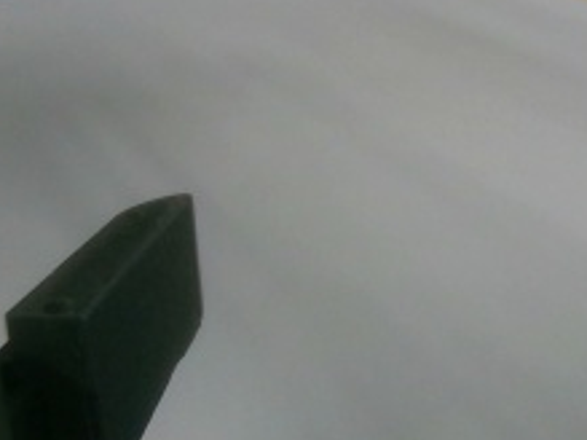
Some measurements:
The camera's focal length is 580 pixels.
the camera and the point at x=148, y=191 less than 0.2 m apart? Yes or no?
no
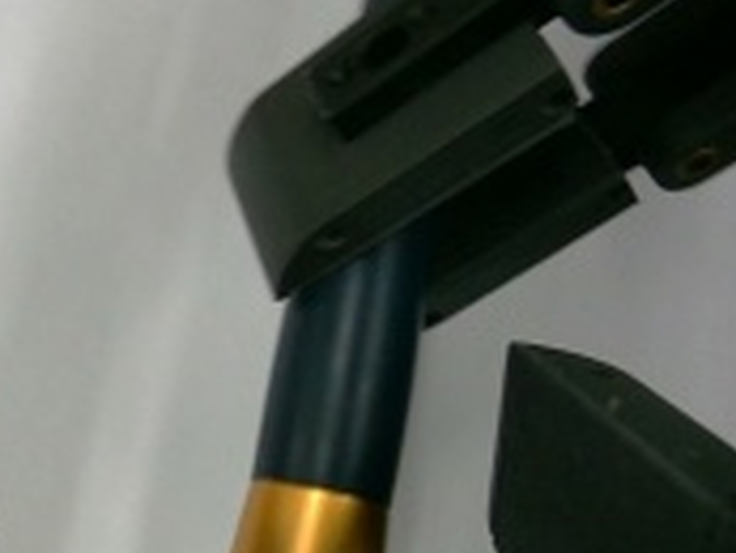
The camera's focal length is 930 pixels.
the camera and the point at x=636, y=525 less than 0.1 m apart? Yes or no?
yes
